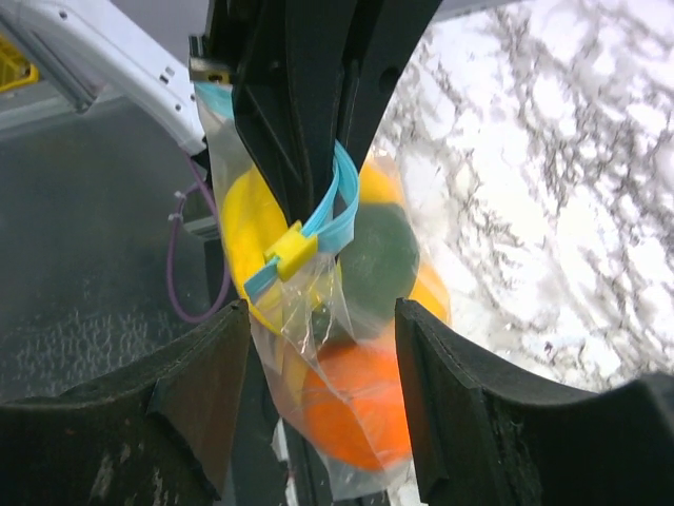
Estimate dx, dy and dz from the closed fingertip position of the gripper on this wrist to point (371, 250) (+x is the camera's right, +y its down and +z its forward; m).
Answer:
(0.022, -0.022, 0.067)

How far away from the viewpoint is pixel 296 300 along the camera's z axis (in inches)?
7.40

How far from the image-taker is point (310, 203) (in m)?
0.16

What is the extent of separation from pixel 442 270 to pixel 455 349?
0.41 m

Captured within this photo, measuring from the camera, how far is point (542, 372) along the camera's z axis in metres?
0.44

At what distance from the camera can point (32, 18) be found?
0.34 metres

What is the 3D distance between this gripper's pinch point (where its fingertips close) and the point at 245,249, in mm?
84

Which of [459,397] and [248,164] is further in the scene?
[248,164]

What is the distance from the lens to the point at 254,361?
478 mm

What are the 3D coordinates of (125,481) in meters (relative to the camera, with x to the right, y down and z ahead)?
(-0.034, 0.036, 0.065)

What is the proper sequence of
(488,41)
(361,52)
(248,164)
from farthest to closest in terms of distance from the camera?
(488,41) → (248,164) → (361,52)

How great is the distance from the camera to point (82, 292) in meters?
0.54

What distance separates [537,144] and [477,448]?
1.863 ft

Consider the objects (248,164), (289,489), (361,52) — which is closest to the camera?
(361,52)

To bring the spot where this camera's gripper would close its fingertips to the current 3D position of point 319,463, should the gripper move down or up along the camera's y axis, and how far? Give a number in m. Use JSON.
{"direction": "down", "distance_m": 0.199}

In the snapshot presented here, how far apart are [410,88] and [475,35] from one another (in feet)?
0.47

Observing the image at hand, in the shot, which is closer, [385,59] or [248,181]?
[385,59]

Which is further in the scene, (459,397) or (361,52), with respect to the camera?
(361,52)

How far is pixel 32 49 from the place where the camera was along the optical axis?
566mm

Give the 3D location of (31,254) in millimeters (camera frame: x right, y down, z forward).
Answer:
(-434, -2, 573)

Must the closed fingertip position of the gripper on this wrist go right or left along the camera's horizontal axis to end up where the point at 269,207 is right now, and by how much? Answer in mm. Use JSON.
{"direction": "left", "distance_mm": 31}

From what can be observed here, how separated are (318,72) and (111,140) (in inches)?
24.54

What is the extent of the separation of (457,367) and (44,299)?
62.0 cm

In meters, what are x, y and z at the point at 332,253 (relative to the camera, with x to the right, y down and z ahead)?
(-0.003, -0.001, 0.167)

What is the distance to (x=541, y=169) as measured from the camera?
1.743 feet

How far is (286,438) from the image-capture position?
444mm

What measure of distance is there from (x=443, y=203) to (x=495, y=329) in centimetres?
16.8
